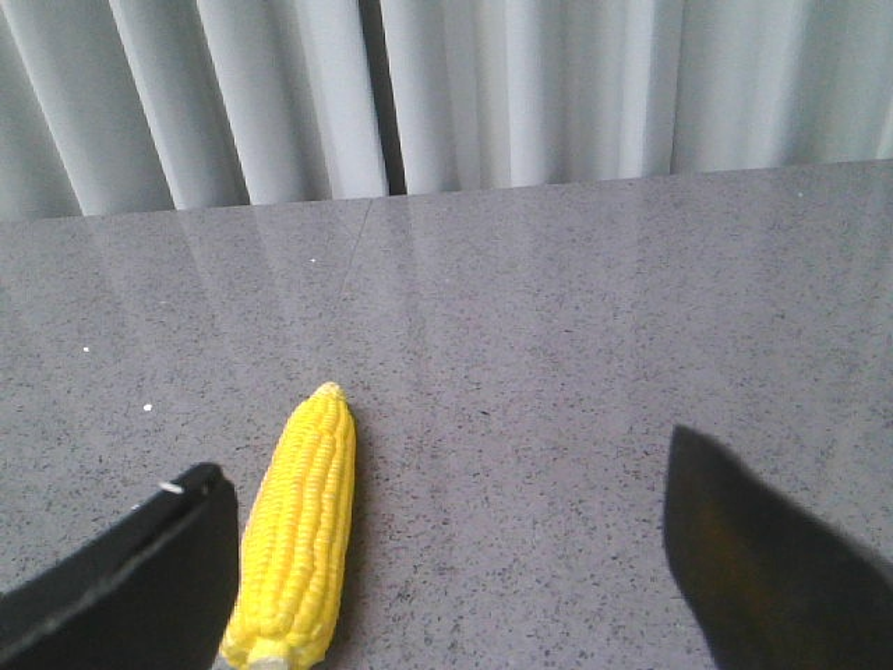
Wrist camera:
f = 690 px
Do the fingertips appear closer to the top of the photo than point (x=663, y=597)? Yes.
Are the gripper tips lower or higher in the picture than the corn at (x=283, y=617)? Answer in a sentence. The gripper tips are higher in the picture.
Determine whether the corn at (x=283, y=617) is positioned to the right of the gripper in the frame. No.
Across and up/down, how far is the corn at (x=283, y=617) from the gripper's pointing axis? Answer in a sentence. Aligning the claw with the corn at (x=283, y=617) in the gripper's own frame takes 0.068 metres left and 0.140 metres down.
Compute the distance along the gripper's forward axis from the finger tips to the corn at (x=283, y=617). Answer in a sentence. The along-axis distance from the fingertips to the corn at (x=283, y=617) works out to 0.121 metres.
